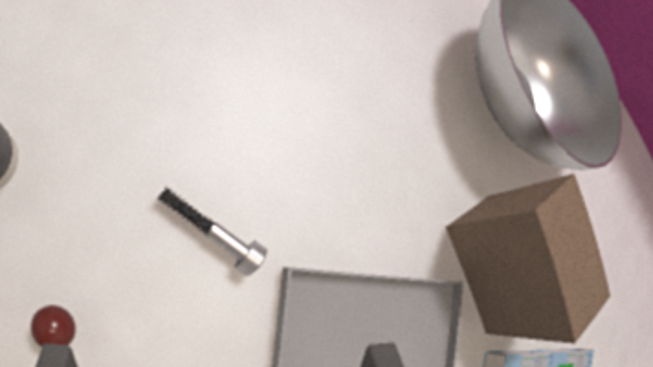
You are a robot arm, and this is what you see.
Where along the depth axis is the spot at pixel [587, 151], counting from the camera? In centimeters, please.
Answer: 39.2cm
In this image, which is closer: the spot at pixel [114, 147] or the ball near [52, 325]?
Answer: the ball near [52, 325]
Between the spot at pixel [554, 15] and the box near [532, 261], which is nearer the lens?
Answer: the box near [532, 261]
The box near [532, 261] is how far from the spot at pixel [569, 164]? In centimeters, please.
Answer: 10.8cm
